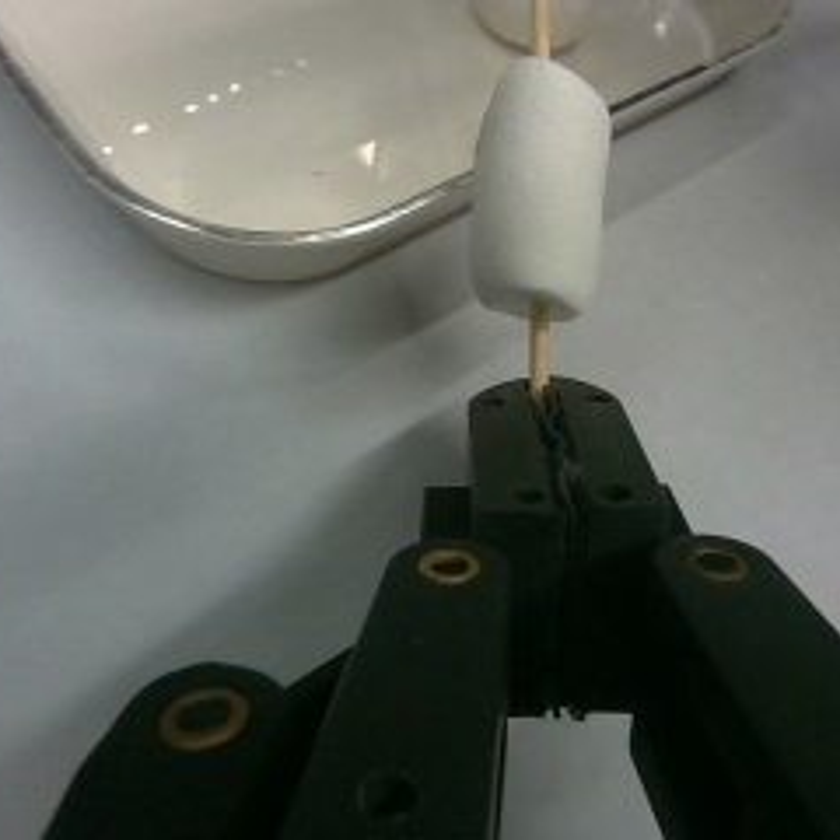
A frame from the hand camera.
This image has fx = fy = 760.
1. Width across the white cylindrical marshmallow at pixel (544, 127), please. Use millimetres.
roughly 13 mm
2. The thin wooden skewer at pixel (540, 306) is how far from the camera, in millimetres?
roughly 84 mm
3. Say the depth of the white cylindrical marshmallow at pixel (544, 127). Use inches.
roughly 3 in
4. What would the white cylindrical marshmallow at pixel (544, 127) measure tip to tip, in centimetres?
roughly 3 cm
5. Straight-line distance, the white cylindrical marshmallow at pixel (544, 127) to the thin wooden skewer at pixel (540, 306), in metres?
roughly 0.02 m
